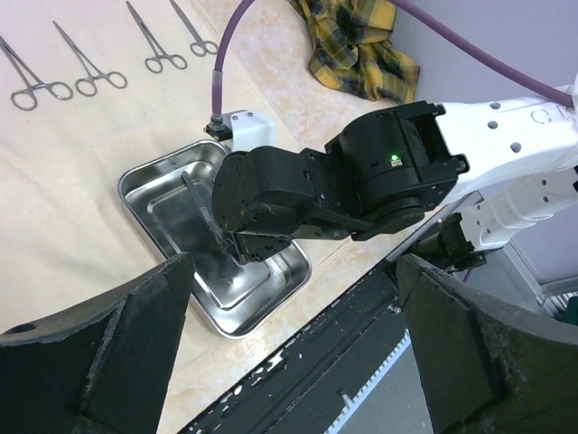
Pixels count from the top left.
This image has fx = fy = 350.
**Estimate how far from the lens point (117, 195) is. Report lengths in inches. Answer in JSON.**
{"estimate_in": 17.2}

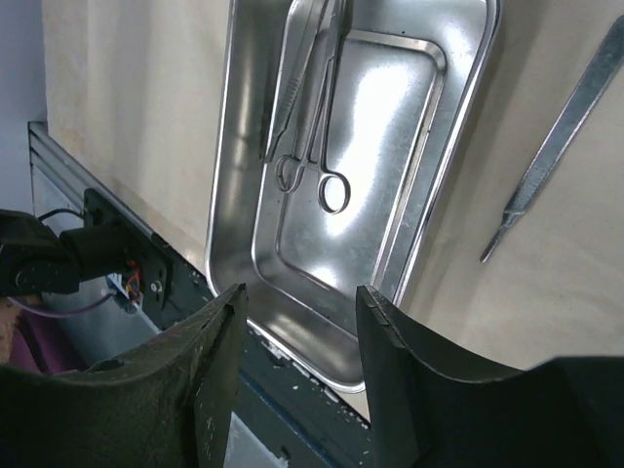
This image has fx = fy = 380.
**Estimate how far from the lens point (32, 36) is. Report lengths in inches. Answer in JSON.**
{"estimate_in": 21.6}

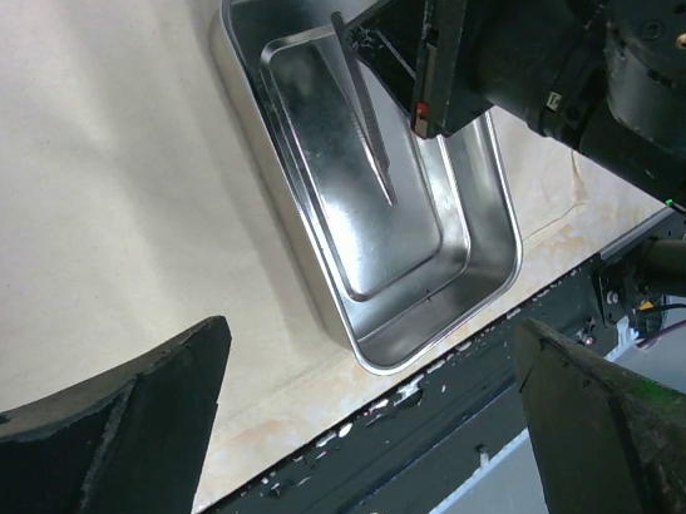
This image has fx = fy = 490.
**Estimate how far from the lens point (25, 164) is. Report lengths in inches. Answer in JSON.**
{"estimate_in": 9.1}

